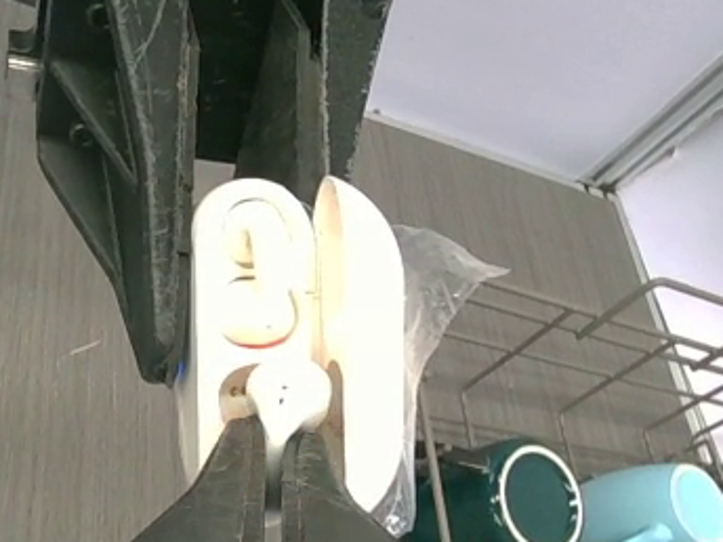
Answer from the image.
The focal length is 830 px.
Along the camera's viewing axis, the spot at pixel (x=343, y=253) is 0.147 meters out.
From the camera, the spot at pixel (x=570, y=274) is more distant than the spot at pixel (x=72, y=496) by 0.391 meters.
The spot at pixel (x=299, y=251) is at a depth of 0.156 meters.
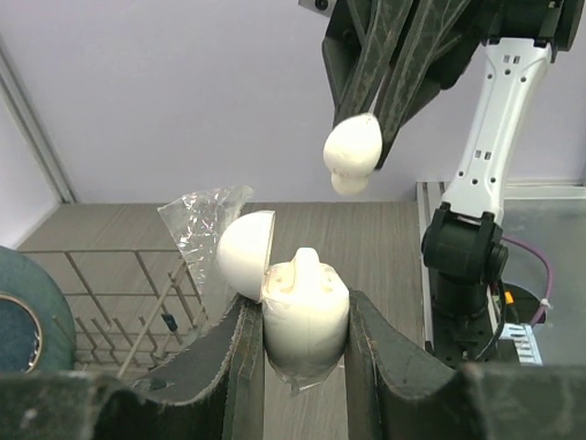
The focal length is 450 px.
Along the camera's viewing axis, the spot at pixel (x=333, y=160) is 0.129 meters out.
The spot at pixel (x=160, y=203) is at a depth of 0.898 meters.
